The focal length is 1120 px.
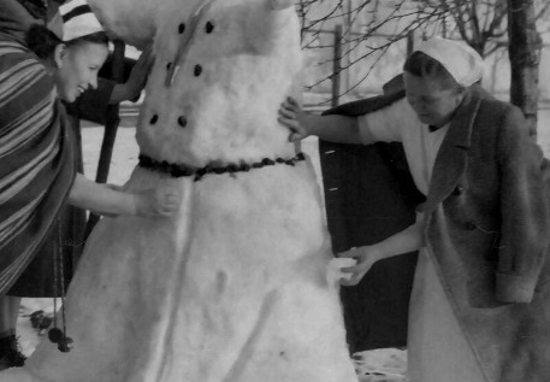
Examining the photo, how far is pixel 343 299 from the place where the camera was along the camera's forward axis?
3.83 m

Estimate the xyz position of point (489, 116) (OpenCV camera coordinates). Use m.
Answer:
(0.65, -0.23, 3.44)

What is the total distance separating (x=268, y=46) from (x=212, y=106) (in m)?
0.25

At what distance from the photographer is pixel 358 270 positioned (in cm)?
350

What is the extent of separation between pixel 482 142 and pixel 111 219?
1.24m

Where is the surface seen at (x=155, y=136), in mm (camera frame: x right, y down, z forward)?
(-379, -172, 3553)

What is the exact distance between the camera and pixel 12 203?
10.4 ft

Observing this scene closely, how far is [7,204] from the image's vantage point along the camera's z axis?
316 centimetres

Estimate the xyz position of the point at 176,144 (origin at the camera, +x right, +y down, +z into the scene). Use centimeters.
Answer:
(-31, -15, 350)

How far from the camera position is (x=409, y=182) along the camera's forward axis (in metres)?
3.80

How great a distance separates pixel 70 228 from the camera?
13.6ft

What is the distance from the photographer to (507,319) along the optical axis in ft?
11.6

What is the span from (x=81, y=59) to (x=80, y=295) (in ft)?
2.66

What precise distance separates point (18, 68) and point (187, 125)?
57cm

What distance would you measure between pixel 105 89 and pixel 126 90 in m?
0.07

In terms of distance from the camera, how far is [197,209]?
3.48m

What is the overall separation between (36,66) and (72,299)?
884mm

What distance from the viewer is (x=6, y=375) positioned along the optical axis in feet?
12.0
